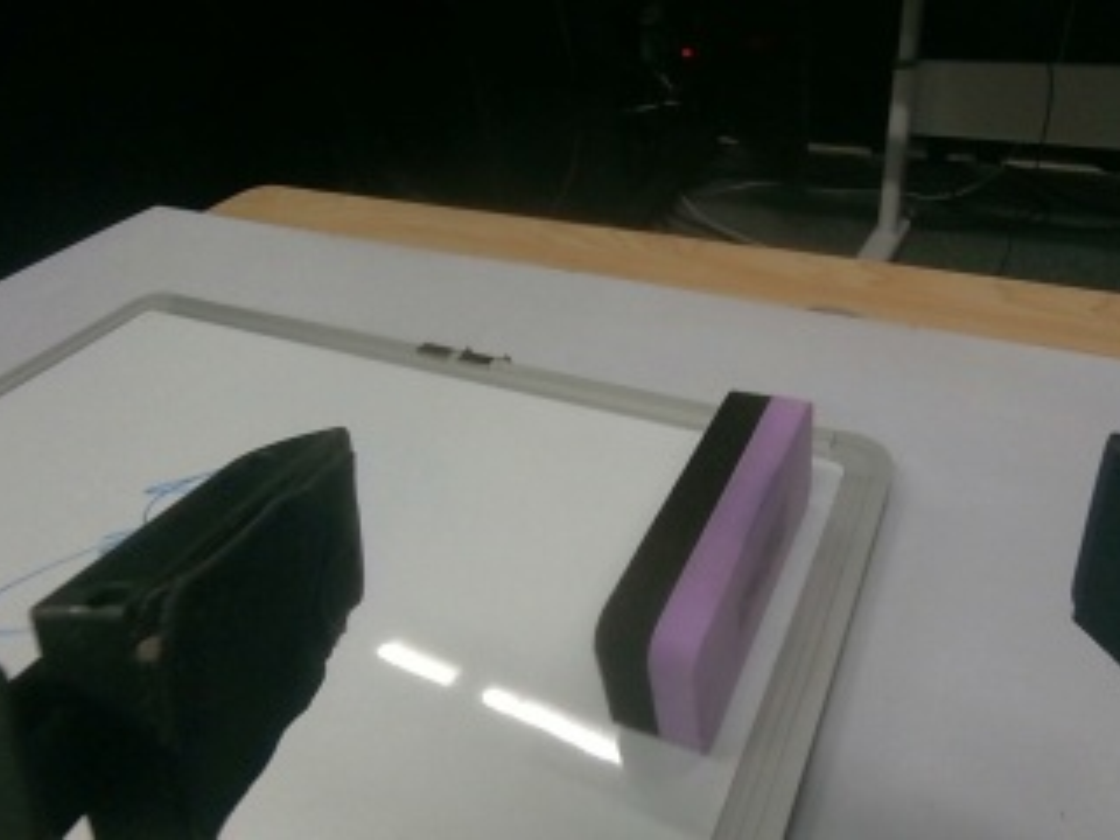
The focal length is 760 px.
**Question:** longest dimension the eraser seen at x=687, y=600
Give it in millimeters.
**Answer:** 110mm

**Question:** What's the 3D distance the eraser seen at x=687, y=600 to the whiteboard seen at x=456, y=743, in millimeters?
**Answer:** 88mm

